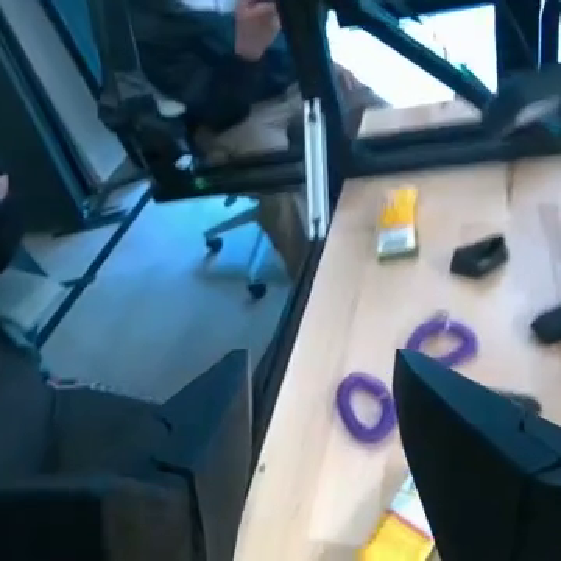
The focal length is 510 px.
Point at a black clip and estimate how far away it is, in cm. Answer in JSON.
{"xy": [480, 257], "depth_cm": 44.4}
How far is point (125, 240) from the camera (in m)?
2.33
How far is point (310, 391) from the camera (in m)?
0.41
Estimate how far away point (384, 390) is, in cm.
38.2
